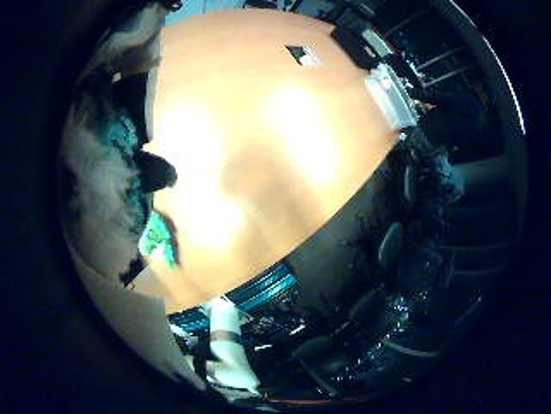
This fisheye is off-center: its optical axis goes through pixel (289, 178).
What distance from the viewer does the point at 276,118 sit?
39.6 cm

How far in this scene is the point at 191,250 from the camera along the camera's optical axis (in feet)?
0.842

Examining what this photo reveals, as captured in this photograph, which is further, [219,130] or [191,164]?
[219,130]

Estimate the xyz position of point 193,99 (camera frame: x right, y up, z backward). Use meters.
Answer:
(-0.302, 0.237, -0.292)

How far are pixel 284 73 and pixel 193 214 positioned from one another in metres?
0.585

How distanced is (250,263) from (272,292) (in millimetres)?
179

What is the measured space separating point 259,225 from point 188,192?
0.211m

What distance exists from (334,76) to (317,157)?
19.72 inches

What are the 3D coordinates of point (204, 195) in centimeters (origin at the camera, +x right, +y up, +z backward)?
(-22.9, -5.1, -29.1)

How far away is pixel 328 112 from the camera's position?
1.616ft

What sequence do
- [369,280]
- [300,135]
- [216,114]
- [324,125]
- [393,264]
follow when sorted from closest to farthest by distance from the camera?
[216,114]
[300,135]
[324,125]
[393,264]
[369,280]

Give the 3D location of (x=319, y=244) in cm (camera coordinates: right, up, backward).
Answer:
(30.1, -73.9, -128.5)

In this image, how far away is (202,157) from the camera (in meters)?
0.298

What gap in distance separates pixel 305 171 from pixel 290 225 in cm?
17.7

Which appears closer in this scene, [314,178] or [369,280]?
[314,178]

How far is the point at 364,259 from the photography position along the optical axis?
1464 millimetres

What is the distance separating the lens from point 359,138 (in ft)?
1.826

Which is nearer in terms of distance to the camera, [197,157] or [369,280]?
[197,157]

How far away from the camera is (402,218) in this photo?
194.8 centimetres

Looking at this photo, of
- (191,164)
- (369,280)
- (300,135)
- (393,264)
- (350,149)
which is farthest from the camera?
(369,280)

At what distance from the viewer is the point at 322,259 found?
4.212 ft

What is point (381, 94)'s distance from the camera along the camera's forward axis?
0.647 m

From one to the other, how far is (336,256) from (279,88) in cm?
171.1
